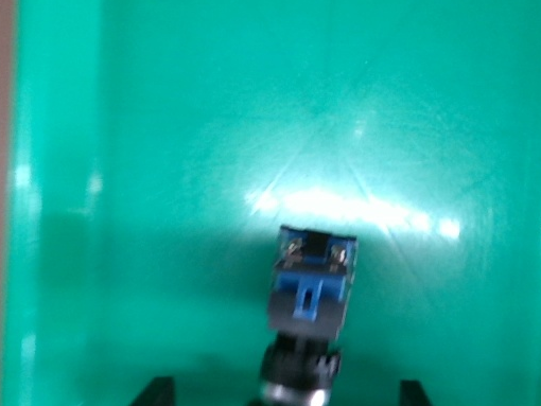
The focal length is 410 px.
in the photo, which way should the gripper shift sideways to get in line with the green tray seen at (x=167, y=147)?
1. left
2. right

1

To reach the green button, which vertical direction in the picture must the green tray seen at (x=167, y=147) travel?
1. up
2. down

2

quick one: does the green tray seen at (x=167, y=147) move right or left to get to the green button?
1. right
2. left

1

